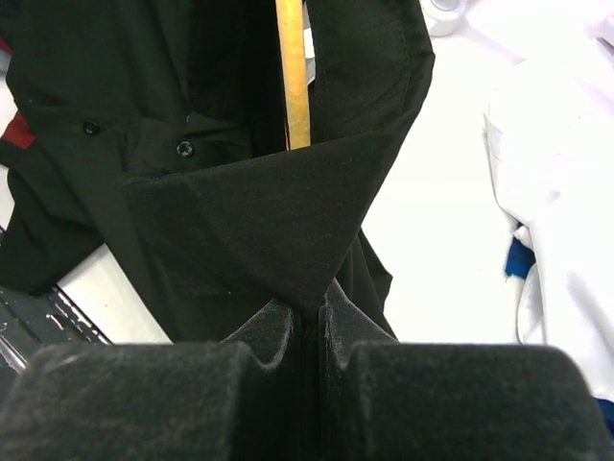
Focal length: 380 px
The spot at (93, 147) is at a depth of 0.325 m.
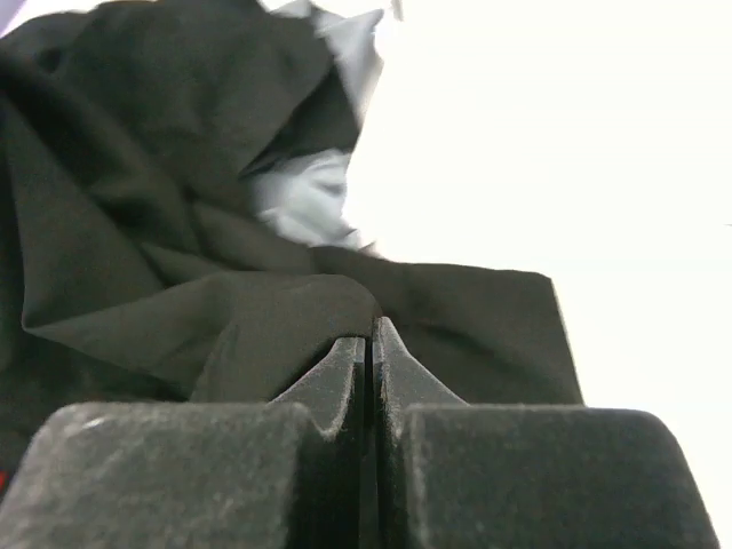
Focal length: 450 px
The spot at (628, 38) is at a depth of 0.309 m.
